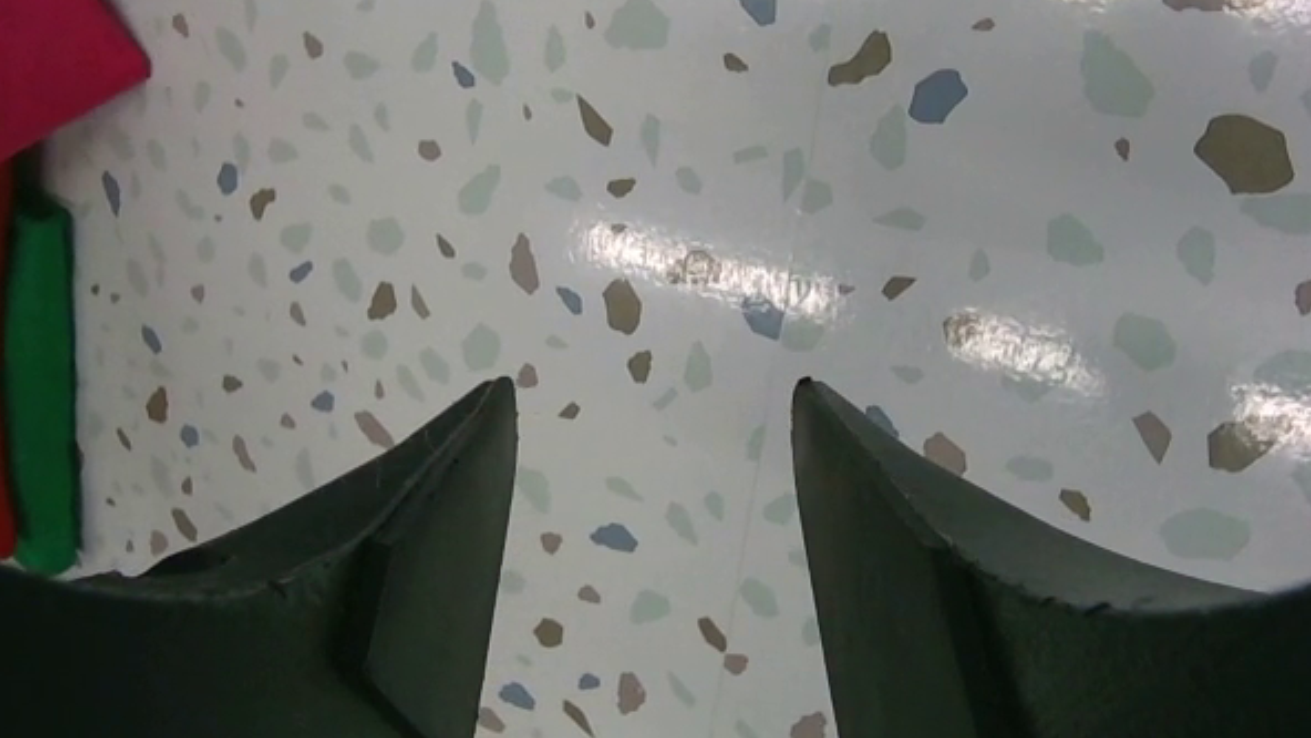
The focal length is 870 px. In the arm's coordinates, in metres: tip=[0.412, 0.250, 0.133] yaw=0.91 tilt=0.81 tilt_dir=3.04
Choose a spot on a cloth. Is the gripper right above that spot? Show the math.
Cloth: pixel (34, 49)
Going straight down, the gripper lands at: (851, 280)
Error right in the picture ≈ -0.348 m
Error up in the picture ≈ 0.071 m
Picture right, in the arm's axes = (cos(yaw), sin(yaw)) = (cos(0.91), sin(0.91)) = (0.614, 0.790)
Picture up, in the arm's axes = (-sin(yaw), cos(yaw)) = (-0.790, 0.614)
Move = error right × picture right + error up × picture up = -0.348 × (0.614, 0.790) + 0.071 × (-0.790, 0.614) = (-0.270, -0.231) m
New position = tip + move = (0.412, 0.250) + (-0.270, -0.231) = (0.142, 0.019) m
Length of the move = √((-0.270)² + (-0.231)²) = 0.355 m
Lined up (within 0.02 m)? 0.355 ≥ 0.02, so no
